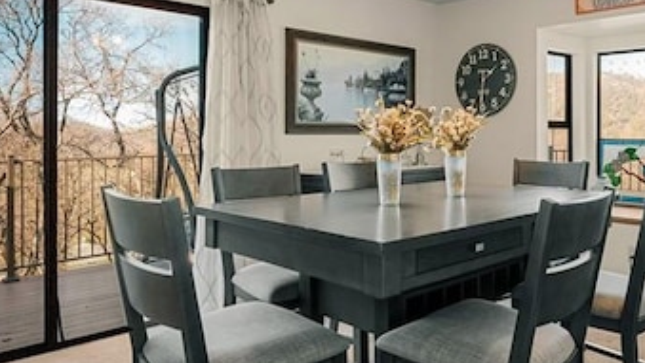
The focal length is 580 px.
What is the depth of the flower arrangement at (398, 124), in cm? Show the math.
Edge pixels: (357, 125), (431, 125)
Physical size ~ 28.7 cm
Size in the image = 431 - 357 = 74 px
Distance = focal length * physical size / size in the image = 580 * 28.7 / 74 = 224.9 cm
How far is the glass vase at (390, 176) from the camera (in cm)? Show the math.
Edge pixels: (388, 154), (388, 206)
Physical size ~ 20.4 cm
Size in the image = 206 - 154 = 52 px
Distance = focal length * physical size / size in the image = 580 * 20.4 / 52 = 227.5 cm
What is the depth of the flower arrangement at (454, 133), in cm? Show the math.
Edge pixels: (430, 120), (485, 120)
Physical size ~ 23.7 cm
Size in the image = 485 - 430 = 55 px
Distance = focal length * physical size / size in the image = 580 * 23.7 / 55 = 249.9 cm
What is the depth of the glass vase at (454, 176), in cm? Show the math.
Edge pixels: (455, 150), (455, 197)
Physical size ~ 20.4 cm
Size in the image = 197 - 150 = 47 px
Distance = focal length * physical size / size in the image = 580 * 20.4 / 47 = 251.7 cm
